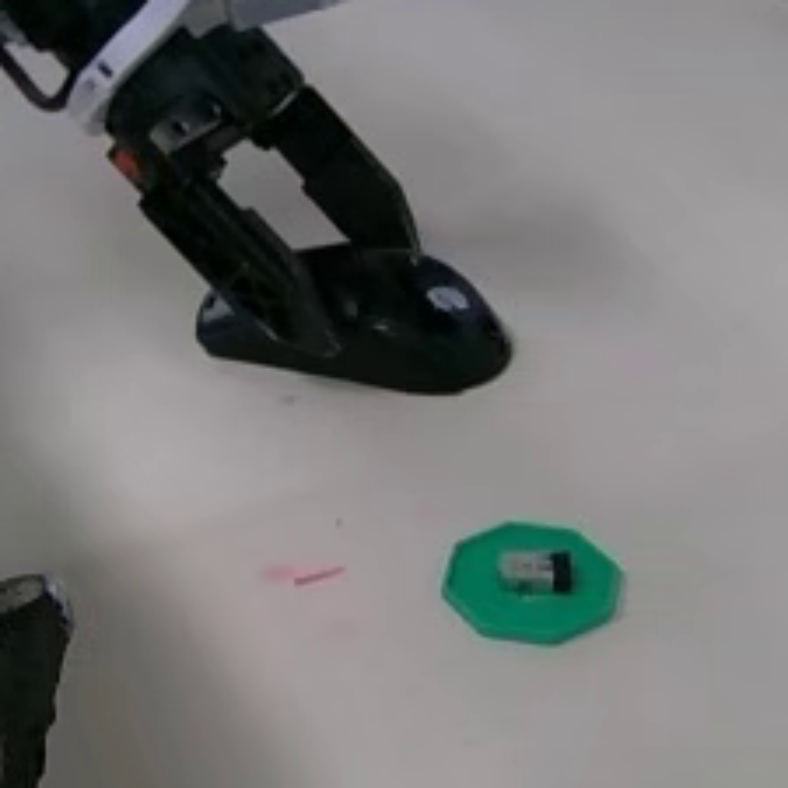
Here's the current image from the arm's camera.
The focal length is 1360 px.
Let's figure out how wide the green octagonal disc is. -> around 47 millimetres
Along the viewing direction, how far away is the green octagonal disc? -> around 359 millimetres
